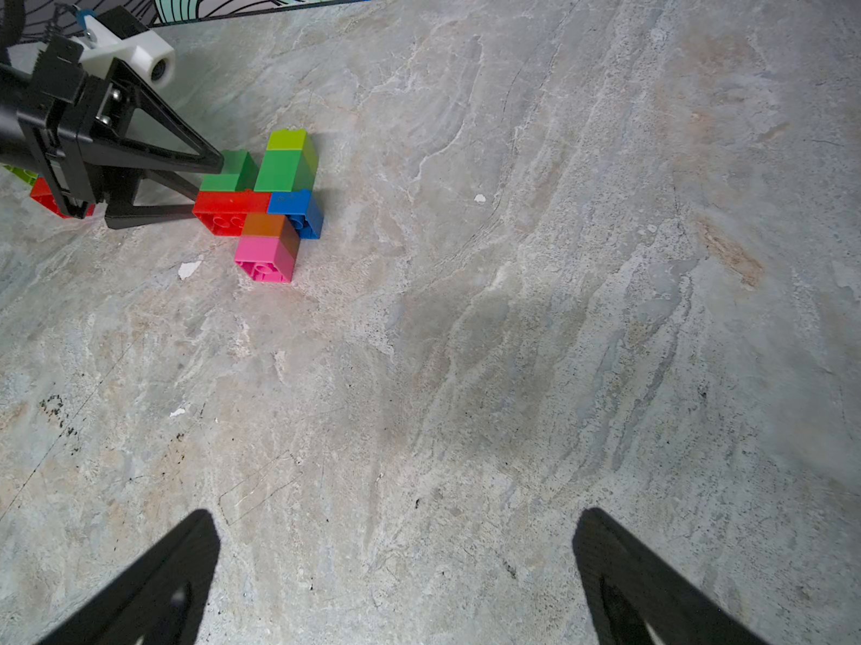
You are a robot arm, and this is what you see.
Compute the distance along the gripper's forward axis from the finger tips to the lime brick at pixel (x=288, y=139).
Around 274 millimetres to go.
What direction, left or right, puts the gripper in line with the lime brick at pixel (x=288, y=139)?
Left, I think.
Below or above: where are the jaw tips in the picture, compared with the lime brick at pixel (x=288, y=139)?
The jaw tips appear below the lime brick at pixel (x=288, y=139) in the picture.
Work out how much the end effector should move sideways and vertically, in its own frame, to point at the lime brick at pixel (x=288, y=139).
Move the gripper 85 millimetres left and 79 millimetres up.
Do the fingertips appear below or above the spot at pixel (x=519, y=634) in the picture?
In the picture, the fingertips are above the spot at pixel (x=519, y=634).
